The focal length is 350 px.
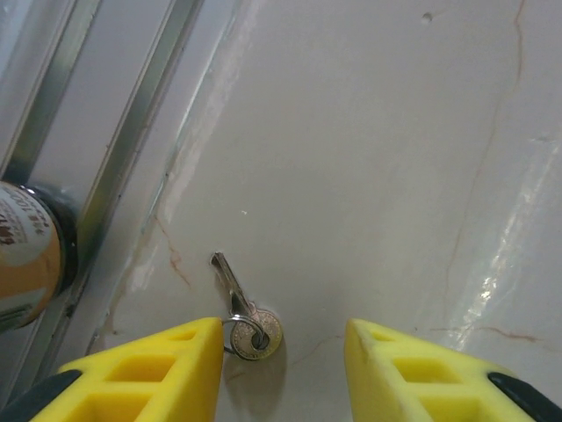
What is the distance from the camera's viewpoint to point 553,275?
10.3cm

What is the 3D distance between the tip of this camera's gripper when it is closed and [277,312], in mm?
13

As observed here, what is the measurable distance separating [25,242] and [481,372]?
0.106 m

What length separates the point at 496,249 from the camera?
0.103 m

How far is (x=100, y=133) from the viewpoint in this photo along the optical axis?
106mm

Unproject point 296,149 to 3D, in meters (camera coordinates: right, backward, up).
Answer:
(0.005, -0.105, 0.019)

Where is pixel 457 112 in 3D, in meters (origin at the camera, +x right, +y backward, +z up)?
(0.053, -0.103, 0.029)

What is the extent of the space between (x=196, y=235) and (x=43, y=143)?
2.23 inches

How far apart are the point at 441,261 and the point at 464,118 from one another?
44 mm

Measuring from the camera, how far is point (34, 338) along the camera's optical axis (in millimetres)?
110

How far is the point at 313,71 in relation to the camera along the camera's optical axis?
10.4 cm

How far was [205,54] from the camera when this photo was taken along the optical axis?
0.347 ft

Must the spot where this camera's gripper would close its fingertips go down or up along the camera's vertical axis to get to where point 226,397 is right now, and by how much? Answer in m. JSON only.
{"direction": "down", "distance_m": 0.025}

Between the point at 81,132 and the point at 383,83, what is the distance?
9.4 cm

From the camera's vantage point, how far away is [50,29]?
107 millimetres

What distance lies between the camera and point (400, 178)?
10.4cm

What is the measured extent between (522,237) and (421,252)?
0.030m

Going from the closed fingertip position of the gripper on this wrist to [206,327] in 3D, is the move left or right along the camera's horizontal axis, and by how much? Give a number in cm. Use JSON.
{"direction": "left", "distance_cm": 1.9}

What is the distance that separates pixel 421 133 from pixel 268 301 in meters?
0.069

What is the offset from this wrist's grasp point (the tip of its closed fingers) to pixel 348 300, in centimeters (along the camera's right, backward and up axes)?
(2.0, -1.2, 0.6)

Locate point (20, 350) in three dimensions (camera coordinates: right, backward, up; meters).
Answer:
(-0.083, -0.110, -0.045)

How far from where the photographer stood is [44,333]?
0.110 meters
